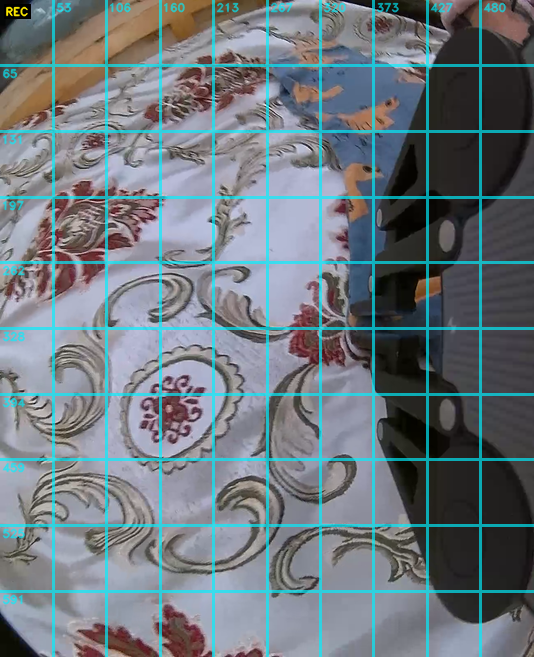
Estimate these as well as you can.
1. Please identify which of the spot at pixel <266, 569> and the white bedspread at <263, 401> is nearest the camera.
the spot at pixel <266, 569>
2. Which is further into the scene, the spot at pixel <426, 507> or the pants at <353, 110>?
the pants at <353, 110>
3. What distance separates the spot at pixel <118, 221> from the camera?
~23.2 cm
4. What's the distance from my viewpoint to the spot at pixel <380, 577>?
~9.8 cm
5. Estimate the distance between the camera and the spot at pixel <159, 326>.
~17.7 cm
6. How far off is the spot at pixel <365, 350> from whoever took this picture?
~16.3 cm
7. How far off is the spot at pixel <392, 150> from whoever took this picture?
~21.4 cm
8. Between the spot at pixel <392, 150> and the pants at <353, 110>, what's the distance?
~8.4 cm
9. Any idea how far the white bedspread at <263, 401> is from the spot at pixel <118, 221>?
~20.6 cm
